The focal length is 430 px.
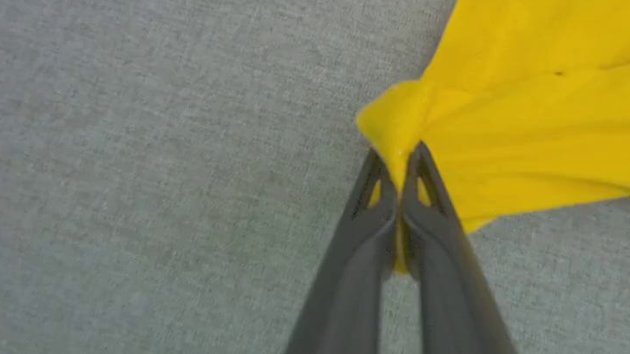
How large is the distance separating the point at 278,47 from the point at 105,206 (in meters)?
0.078

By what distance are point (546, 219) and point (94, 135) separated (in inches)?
6.13

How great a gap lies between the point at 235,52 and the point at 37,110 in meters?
0.068

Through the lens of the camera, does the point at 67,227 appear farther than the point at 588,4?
Yes

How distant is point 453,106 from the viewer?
0.403 feet

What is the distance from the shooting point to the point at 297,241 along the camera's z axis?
0.482 ft

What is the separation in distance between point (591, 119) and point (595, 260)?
0.172 feet

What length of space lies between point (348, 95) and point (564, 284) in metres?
0.098

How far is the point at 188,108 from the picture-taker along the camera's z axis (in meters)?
0.151

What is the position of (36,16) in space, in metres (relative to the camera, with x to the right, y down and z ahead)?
(-0.097, -0.056, 0.156)

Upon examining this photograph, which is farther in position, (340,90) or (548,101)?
(340,90)

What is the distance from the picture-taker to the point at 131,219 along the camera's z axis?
0.152m

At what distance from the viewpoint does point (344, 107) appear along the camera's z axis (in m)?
0.145

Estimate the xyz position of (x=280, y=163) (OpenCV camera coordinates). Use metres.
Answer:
(-0.011, -0.005, 0.148)

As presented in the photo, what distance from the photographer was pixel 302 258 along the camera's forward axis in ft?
0.481

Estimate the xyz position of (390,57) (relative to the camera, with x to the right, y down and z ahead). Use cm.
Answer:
(2.7, -4.2, 14.5)

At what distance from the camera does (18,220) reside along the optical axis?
155 mm

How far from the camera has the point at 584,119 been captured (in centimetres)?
11.7

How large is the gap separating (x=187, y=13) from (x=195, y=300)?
0.320ft

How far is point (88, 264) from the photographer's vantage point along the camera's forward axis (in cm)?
15.3

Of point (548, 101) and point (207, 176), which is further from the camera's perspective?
point (207, 176)
